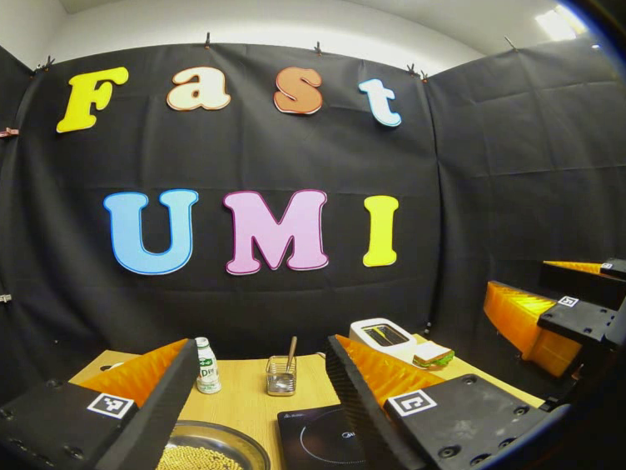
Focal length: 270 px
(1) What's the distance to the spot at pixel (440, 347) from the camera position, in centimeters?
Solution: Roughly 64cm.
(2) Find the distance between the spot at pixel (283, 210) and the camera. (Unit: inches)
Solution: Close to 36in.
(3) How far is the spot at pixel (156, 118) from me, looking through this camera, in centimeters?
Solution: 76cm.
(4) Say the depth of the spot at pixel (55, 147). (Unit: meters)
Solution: About 0.62m from the camera.
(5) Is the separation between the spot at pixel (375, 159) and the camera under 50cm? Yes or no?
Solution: No
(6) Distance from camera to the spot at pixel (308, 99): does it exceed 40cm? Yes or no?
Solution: Yes
